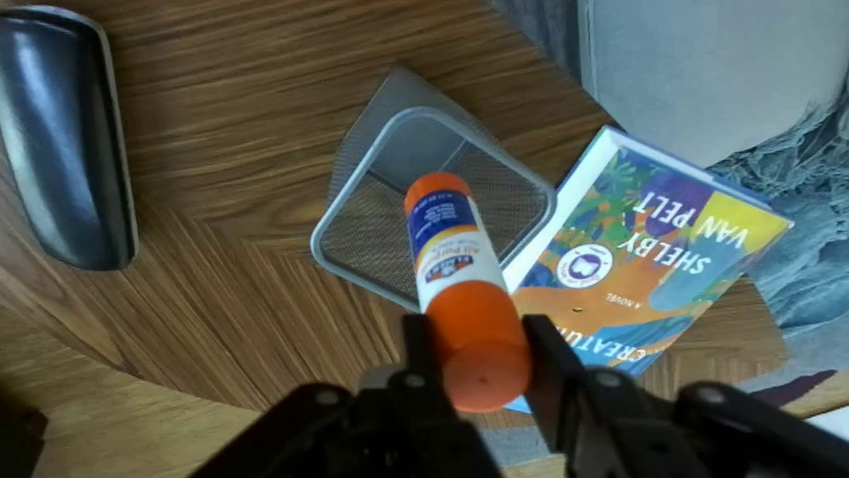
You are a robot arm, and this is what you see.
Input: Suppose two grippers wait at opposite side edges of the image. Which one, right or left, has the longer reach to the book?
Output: left
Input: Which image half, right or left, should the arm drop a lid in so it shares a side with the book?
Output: right
